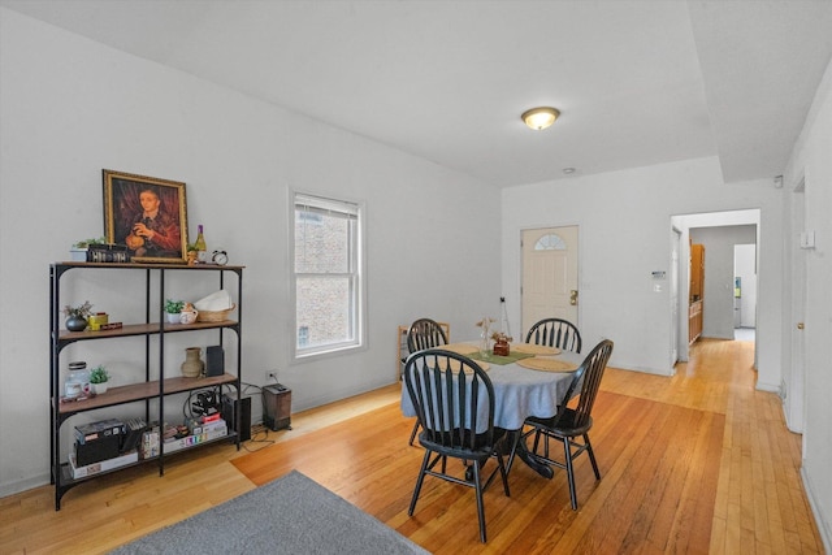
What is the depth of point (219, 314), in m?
2.846
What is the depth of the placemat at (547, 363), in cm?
245.7
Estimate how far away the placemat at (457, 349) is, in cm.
295.7
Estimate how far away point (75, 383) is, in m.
2.383
